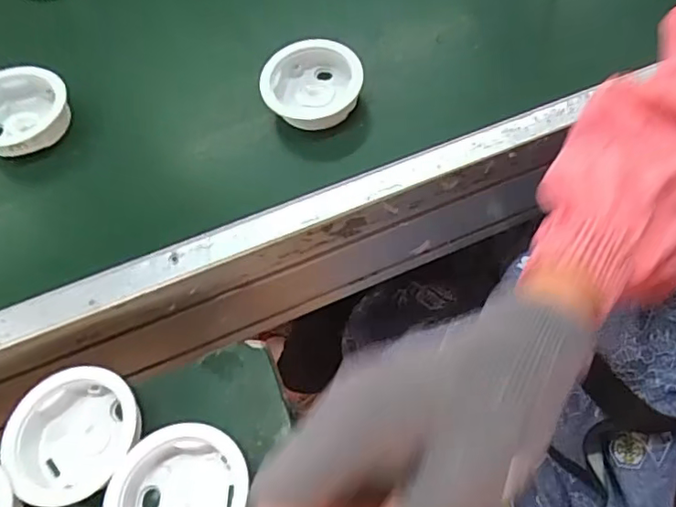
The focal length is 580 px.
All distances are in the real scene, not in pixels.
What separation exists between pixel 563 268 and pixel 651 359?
0.172m

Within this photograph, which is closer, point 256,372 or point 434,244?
point 256,372

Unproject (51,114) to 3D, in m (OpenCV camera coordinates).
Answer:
(-0.205, -0.102, 0.455)

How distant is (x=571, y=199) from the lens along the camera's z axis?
25.6 centimetres

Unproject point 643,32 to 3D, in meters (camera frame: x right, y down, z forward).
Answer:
(0.379, -0.275, 0.656)

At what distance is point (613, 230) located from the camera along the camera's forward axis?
0.775 ft

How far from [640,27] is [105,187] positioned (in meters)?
0.688

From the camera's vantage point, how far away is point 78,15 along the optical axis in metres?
0.603

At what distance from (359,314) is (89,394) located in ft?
0.926

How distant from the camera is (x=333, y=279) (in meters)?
0.461

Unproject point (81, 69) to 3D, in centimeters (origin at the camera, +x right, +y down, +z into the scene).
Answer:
(-26.8, -19.8, 65.6)

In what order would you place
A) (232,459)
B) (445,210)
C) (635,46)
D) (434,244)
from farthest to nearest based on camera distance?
(635,46) > (434,244) > (445,210) > (232,459)

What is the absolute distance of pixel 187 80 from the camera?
0.672 meters

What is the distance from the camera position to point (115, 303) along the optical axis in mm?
379

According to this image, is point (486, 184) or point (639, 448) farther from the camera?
point (486, 184)

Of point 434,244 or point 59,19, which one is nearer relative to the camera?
point 434,244

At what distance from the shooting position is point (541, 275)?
23.8 centimetres

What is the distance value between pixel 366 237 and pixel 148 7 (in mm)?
348

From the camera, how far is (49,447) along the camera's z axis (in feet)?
1.222

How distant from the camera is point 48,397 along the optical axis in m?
0.371

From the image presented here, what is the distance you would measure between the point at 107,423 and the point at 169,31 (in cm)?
40.6

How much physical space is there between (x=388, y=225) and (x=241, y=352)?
0.132 metres

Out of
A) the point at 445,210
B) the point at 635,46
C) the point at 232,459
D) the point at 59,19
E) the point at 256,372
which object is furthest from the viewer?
the point at 635,46
